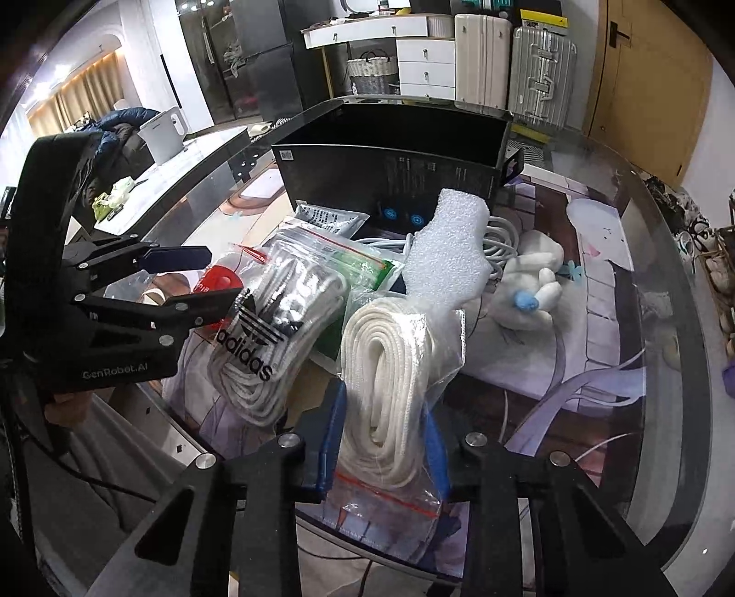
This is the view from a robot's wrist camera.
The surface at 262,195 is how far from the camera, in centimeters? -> Depth: 27.3 centimeters.
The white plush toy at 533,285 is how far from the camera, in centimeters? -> Depth: 15.3 centimeters.
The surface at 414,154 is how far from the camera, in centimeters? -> Depth: 14.9 centimeters.
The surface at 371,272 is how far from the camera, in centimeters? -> Depth: 15.8 centimeters.
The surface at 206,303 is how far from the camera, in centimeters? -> Depth: 13.4 centimeters.
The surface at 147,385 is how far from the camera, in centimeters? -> Depth: 16.2 centimeters.
